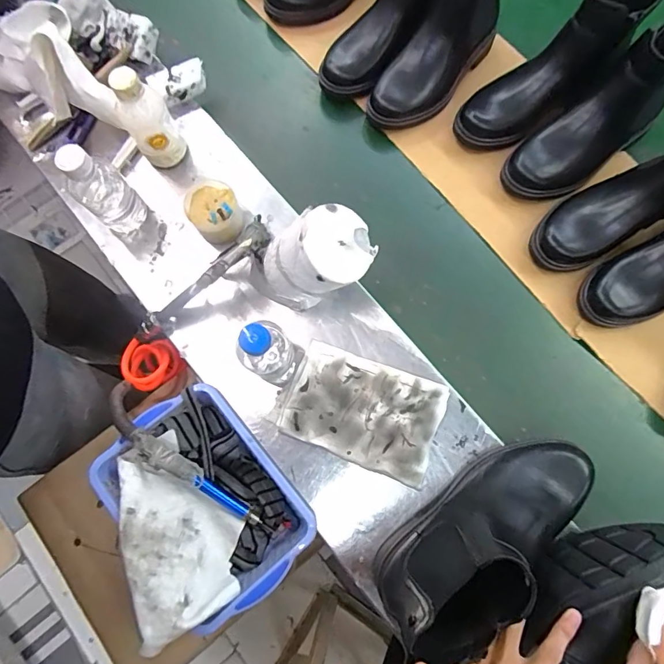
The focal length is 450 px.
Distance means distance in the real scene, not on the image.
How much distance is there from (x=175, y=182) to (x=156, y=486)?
1.308 feet

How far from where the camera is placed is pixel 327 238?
0.442 meters

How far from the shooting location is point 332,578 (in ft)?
3.934

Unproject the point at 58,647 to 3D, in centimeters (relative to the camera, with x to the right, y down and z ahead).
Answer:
(-71.8, 82.9, 118.3)

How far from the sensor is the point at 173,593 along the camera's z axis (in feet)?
1.487

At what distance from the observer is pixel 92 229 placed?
59.5 cm

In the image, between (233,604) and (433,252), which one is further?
(433,252)

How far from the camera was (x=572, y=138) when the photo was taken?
1.837 ft

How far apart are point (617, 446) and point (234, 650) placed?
3.505 feet

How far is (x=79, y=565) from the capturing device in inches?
21.48

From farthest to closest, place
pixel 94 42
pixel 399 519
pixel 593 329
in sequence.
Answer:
pixel 94 42 → pixel 593 329 → pixel 399 519

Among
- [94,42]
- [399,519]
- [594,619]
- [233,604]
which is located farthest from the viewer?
[94,42]

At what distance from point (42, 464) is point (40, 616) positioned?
0.941 metres

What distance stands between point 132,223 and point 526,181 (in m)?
0.526

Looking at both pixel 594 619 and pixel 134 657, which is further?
pixel 134 657

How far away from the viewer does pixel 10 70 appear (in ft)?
2.060

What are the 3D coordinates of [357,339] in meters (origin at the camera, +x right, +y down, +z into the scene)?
(0.031, 0.009, 0.563)

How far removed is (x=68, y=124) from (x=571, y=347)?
0.748m

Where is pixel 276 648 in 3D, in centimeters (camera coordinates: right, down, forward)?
(-14.0, 79.8, 113.7)

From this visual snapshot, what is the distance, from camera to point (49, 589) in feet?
4.001

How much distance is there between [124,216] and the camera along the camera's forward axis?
569mm

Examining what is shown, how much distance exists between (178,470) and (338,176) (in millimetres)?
447

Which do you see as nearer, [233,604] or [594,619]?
[594,619]
